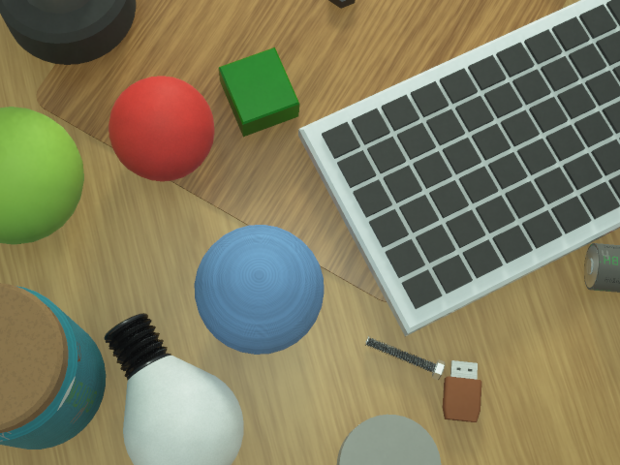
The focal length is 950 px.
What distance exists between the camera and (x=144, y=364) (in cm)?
46.7

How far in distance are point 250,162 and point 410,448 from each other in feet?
0.596

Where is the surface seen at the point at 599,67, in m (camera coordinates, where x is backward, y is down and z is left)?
(-0.548, -0.096, -0.167)

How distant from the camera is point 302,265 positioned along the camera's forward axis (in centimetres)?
46.7

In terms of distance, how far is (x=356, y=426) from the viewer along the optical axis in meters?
0.485

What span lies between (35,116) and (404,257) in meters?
0.207

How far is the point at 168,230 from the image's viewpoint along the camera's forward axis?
1.736 ft

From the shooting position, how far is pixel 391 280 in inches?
20.14

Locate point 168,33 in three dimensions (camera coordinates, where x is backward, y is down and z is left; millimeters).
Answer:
(-559, -118, 84)

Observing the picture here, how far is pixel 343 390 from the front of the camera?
20.08 inches

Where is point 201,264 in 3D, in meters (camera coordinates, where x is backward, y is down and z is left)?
(-0.477, 0.016, 0.054)

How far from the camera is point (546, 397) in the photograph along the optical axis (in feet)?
1.687

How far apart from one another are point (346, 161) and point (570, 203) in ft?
0.415

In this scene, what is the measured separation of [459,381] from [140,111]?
0.721 ft

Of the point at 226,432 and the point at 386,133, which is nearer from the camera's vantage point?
the point at 226,432

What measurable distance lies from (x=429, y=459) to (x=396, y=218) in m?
0.129

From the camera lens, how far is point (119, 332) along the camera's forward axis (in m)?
0.475

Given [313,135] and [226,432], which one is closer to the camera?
[226,432]

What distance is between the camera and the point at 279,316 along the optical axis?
459 mm

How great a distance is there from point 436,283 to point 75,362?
197 millimetres
